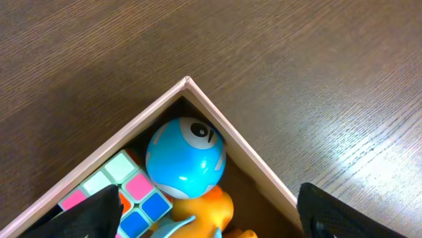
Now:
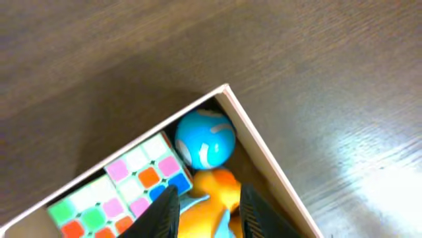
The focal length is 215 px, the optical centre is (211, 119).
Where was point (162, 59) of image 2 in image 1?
[120, 68]
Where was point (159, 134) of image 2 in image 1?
[123, 151]
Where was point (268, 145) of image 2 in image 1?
[252, 144]
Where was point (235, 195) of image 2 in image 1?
[225, 209]
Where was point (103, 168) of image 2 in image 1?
[57, 204]
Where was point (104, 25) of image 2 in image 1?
[46, 38]
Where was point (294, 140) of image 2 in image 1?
[278, 135]
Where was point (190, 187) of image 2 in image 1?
[171, 207]
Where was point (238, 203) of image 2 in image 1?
[230, 218]
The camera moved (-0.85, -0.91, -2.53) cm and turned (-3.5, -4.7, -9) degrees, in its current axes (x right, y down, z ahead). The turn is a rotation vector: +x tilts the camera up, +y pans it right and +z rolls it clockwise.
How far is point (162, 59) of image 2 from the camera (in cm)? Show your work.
In image 1: (120, 68)
Lens distortion: small
With the camera's turn undone = (120, 68) rotated by (3.5, 4.7, 9) degrees = (149, 43)
Shift in y = 43 − 59 = -16 px
Pixels from centre = 43 − 119 = -76 px
Depth = (focal length × move down − pixels from centre × move ahead) ÷ shift = (215 × (-0.91) − (-76) × (-2.53)) ÷ (-16) = (-195.65 − 192.28) ÷ (-16) = -387.93 ÷ (-16) = 24.2 cm
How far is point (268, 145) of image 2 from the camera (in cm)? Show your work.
In image 1: (252, 144)
Lens distortion: small
With the camera's turn undone = (252, 144) rotated by (3.5, 4.7, 9) degrees = (267, 139)
Shift in y = 139 − 145 = -6 px, too small to triangulate
Depth ≈ 25.5 cm
